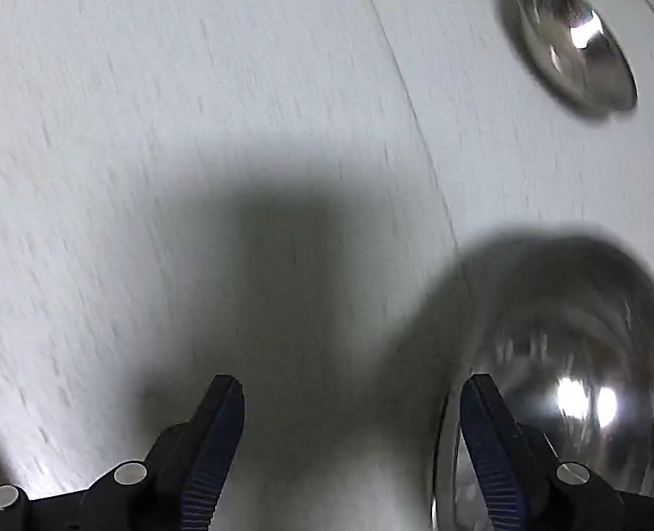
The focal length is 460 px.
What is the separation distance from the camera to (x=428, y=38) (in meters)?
0.27

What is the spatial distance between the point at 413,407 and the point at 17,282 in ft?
0.61

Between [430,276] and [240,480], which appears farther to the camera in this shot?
[430,276]

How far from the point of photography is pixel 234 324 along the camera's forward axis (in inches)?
7.30

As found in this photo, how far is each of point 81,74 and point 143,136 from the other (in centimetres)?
4.9

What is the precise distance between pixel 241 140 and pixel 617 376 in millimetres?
240

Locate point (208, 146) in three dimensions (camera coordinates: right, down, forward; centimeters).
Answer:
(-5.4, -5.4, 19.8)

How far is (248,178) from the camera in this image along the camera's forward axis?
7.93 inches

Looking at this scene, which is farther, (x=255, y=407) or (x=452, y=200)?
(x=452, y=200)

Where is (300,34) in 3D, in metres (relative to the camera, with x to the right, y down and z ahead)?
(-0.016, -0.129, 0.230)

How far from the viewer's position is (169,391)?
16.9 centimetres

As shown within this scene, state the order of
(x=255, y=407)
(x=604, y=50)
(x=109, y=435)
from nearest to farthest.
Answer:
(x=109, y=435) < (x=255, y=407) < (x=604, y=50)

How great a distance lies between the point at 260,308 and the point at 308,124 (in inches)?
3.72

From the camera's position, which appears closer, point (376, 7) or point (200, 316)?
point (200, 316)

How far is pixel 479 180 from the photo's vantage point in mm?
253

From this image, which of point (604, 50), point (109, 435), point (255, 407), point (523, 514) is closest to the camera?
point (523, 514)

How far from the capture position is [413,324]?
0.709ft

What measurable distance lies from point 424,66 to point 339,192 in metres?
0.11

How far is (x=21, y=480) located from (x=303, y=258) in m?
0.16

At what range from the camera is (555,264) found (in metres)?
0.21

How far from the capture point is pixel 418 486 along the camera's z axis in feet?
0.65

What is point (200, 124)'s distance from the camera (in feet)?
0.65

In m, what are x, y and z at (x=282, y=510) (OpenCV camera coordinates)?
(-0.020, 0.105, 0.174)
